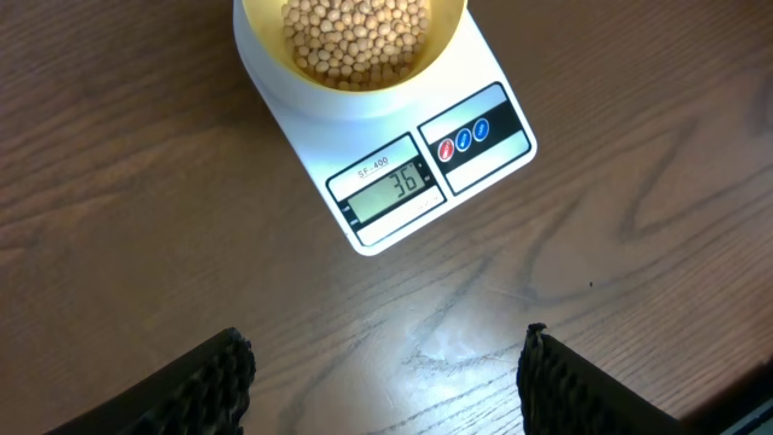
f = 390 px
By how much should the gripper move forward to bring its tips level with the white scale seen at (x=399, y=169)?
~7.3 in
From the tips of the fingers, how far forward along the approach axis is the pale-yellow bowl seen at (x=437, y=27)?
~7.5 in
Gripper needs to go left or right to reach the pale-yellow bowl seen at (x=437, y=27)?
right
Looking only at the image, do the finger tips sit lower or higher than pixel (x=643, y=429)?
higher
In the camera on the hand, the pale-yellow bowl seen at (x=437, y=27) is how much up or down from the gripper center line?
up: 2.8 in
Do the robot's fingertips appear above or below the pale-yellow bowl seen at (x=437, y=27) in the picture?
below
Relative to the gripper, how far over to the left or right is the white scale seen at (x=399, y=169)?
right: 0.3 in
